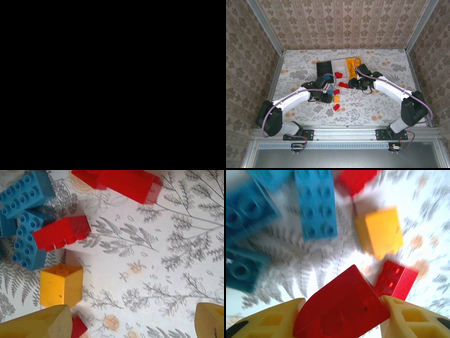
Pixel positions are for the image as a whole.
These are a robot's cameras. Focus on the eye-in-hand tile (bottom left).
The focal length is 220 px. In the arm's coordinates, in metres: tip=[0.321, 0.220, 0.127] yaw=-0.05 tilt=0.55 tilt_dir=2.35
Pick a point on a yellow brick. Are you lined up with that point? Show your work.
Yellow brick: at (61, 284)
Going straight down, the gripper lands at: (183, 260)
Gap right in the image ≈ -0.112 m
Gap up in the image ≈ -0.026 m
Image right, in the arm's axes = (cos(yaw), sin(yaw)) = (cos(-0.05), sin(-0.05)) = (0.999, -0.050)
Image up, in the arm's axes = (-sin(yaw), cos(yaw)) = (0.050, 0.999)
Move = gap right × image right + gap up × image up = -0.112 × (0.999, -0.050) + (-0.026) × (0.050, 0.999) = (-0.113, -0.020) m
Target = tip + move = (0.321, 0.220) + (-0.113, -0.020) = (0.208, 0.200) m
Distance to move = √((-0.113)² + (-0.020)²) = 0.115 m
Lined up (within 0.02 m)? 0.115 ≥ 0.02, so no
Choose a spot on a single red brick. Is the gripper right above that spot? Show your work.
Single red brick: at (61, 232)
Going straight down, the gripper lands at: (183, 260)
Gap right in the image ≈ -0.107 m
Gap up in the image ≈ 0.026 m
Image right, in the arm's axes = (cos(yaw), sin(yaw)) = (cos(-0.05), sin(-0.05)) = (0.999, -0.050)
Image up, in the arm's axes = (-sin(yaw), cos(yaw)) = (0.050, 0.999)
Move = gap right × image right + gap up × image up = -0.107 × (0.999, -0.050) + 0.026 × (0.050, 0.999) = (-0.106, 0.031) m
Target = tip + move = (0.321, 0.220) + (-0.106, 0.031) = (0.215, 0.251) m
Distance to move = √((-0.106)² + 0.031²) = 0.110 m
Lined up (within 0.02 m)? 0.110 ≥ 0.02, so no
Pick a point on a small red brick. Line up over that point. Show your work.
Small red brick: at (77, 326)
Going straight down, the gripper lands at: (183, 260)
Gap right in the image ≈ -0.114 m
Gap up in the image ≈ -0.083 m
Image right, in the arm's axes = (cos(yaw), sin(yaw)) = (cos(-0.05), sin(-0.05)) = (0.999, -0.050)
Image up, in the arm's axes = (-sin(yaw), cos(yaw)) = (0.050, 0.999)
Move = gap right × image right + gap up × image up = -0.114 × (0.999, -0.050) + (-0.083) × (0.050, 0.999) = (-0.118, -0.077) m
Target = tip + move = (0.321, 0.220) + (-0.118, -0.077) = (0.203, 0.143) m
Distance to move = √((-0.118)² + (-0.077)²) = 0.141 m
Lined up before moving (within 0.02 m)? 0.141 ≥ 0.02, so no
